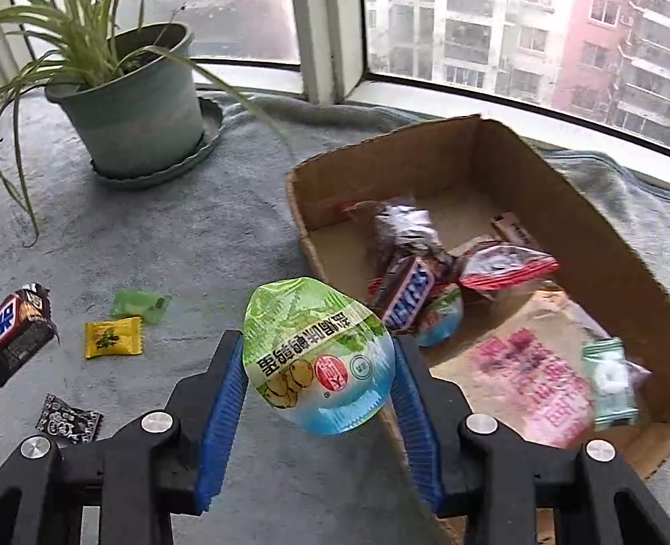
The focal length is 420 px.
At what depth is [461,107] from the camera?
0.379m

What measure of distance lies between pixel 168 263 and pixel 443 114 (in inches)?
11.38

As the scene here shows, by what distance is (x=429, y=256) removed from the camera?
0.823 ft

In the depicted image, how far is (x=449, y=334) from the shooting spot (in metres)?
0.228

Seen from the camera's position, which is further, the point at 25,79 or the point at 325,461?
the point at 25,79

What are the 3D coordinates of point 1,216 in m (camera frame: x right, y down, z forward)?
(-0.384, -0.057, 0.362)

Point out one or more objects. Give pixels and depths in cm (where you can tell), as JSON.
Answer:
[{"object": "cardboard box", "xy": [668, 311]}, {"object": "red packet", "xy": [506, 264], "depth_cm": 21.4}, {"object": "pink packet", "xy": [534, 379], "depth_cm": 18.3}, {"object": "green candy", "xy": [139, 303], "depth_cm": 28.0}, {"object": "yellow candy", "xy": [112, 337], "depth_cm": 25.7}, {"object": "black-and-white packet", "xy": [68, 419], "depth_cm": 21.8}]

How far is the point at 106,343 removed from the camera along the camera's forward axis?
0.254 m

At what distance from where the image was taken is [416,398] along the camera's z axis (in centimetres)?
9.3

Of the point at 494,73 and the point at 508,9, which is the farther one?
the point at 494,73

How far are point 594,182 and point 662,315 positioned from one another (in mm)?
176

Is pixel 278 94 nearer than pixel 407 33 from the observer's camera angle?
No

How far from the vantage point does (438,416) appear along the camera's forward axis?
0.085m

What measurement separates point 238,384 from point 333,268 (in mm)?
187

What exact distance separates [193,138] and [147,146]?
54 millimetres

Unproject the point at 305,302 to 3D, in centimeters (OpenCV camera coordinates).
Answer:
(-0.8, 0.9, 12.1)

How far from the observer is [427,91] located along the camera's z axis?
1.292 ft

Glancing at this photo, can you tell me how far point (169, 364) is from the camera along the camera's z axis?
0.252 meters
